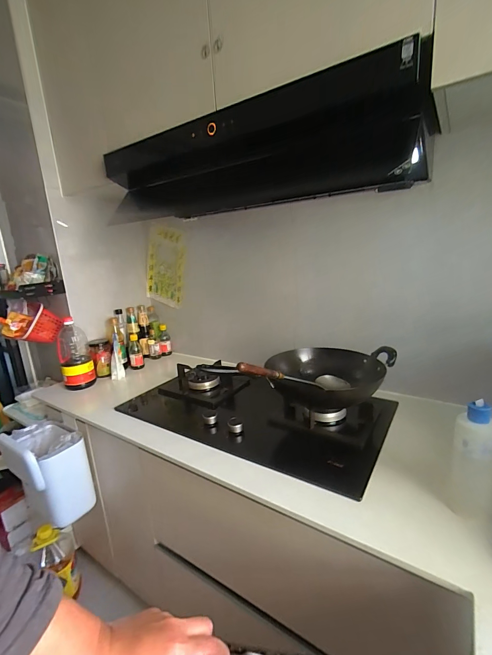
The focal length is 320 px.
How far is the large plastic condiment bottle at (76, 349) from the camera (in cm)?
125.3
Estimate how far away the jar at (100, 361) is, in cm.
135.9
